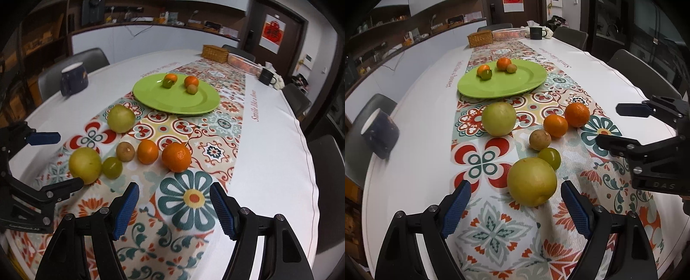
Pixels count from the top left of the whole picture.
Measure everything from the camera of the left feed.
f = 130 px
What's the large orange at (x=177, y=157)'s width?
0.04m
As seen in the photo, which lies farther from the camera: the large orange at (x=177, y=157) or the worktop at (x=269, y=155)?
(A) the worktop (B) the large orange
A
